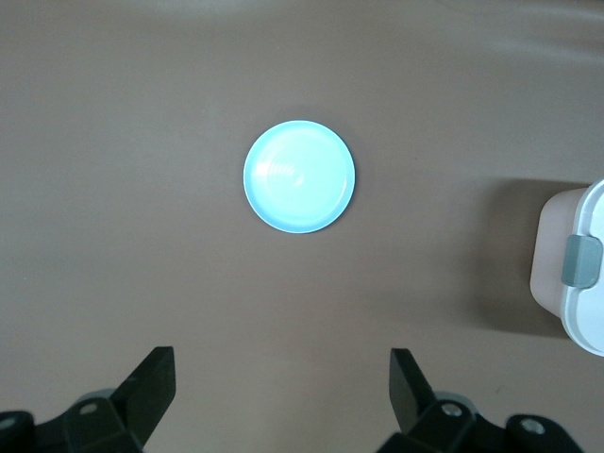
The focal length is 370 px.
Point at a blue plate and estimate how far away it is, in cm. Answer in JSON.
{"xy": [298, 170], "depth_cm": 61.9}
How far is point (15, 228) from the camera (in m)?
0.675
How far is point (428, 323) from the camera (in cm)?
62.5
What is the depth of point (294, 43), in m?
0.605
